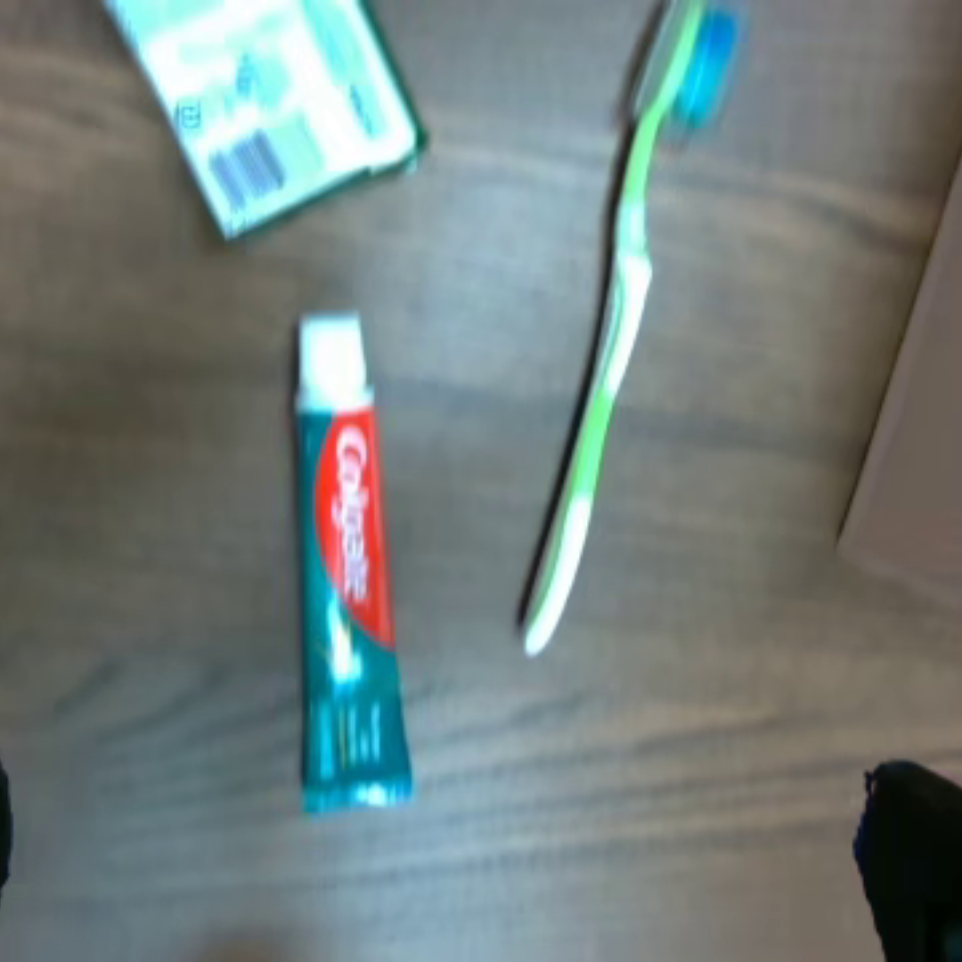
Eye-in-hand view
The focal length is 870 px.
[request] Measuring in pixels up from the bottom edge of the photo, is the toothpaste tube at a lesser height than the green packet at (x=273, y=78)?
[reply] Yes
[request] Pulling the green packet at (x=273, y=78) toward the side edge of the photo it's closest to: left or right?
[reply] Left
